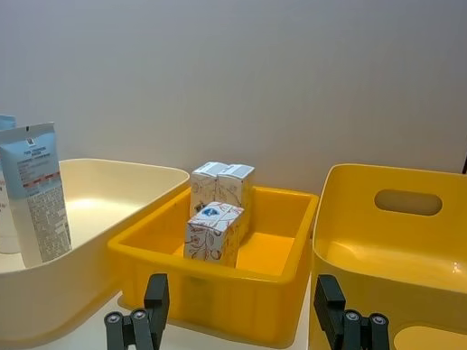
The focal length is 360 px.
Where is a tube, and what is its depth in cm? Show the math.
Location: (30, 161)
Edges: (9, 200), (62, 190)
Apparent span = sqrt((62 - 9)**2 + (200 - 190)**2) = 54 px
Actual span ~ 5.5 cm
Depth = focal length * actual span / apparent span = 360 * 5.5 / 54 = 36.7 cm
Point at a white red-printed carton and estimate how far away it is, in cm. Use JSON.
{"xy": [212, 239], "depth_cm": 30.5}
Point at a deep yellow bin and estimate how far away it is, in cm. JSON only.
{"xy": [413, 241], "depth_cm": 47.1}
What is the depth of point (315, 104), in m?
0.47
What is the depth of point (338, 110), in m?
0.46
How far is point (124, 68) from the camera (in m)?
0.54
